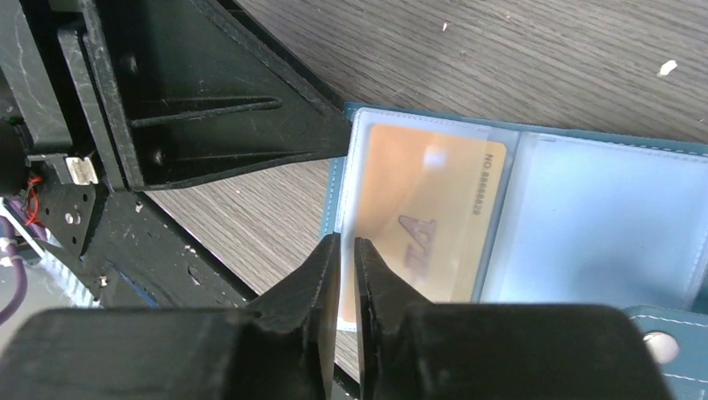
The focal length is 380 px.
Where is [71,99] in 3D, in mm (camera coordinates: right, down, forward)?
(-84, -30, 111)

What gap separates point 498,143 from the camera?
0.490 feet

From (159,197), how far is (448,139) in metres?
0.20

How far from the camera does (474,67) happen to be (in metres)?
0.16

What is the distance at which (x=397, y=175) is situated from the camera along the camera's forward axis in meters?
0.16

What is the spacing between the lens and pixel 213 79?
12.6cm

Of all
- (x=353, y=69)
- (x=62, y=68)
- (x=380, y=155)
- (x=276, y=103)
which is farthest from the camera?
(x=353, y=69)

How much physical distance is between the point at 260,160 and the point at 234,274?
11.4 centimetres

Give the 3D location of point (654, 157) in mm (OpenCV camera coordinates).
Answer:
(105, -15, 132)

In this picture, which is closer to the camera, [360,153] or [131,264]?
[360,153]

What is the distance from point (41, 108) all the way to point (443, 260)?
0.477 feet

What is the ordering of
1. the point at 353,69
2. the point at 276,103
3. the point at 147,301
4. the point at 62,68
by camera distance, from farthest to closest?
1. the point at 147,301
2. the point at 353,69
3. the point at 276,103
4. the point at 62,68

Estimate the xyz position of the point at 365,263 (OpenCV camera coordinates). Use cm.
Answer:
(0.3, 1.9, 11.1)

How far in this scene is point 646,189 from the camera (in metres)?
0.13

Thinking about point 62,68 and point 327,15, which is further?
point 327,15

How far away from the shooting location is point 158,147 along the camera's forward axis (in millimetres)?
132

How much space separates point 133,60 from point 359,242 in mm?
93

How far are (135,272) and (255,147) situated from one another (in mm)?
193

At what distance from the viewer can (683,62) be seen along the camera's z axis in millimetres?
128

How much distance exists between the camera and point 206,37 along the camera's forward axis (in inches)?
4.70

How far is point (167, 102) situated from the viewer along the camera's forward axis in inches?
4.94

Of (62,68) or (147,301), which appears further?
(147,301)
